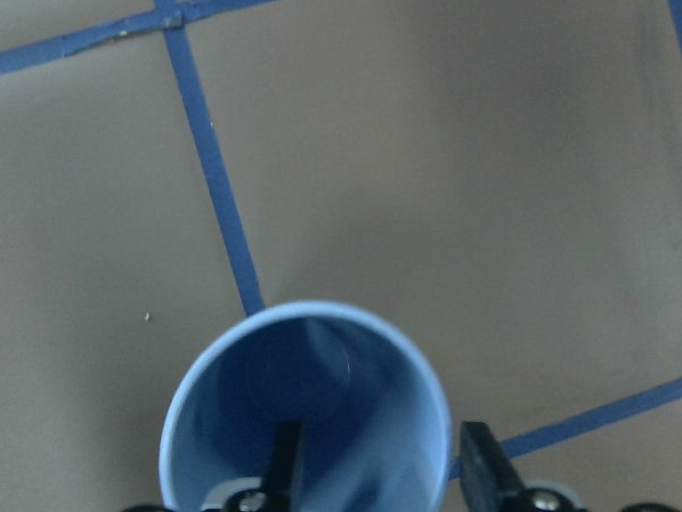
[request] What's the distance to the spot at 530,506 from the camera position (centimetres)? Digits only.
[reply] 10.8
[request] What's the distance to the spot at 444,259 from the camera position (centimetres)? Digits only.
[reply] 25.1
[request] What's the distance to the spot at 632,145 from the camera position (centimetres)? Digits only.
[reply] 26.0
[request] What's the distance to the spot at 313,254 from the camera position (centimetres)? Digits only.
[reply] 24.5
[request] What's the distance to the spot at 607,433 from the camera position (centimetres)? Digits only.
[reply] 25.8
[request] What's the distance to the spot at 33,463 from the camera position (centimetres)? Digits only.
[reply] 23.4
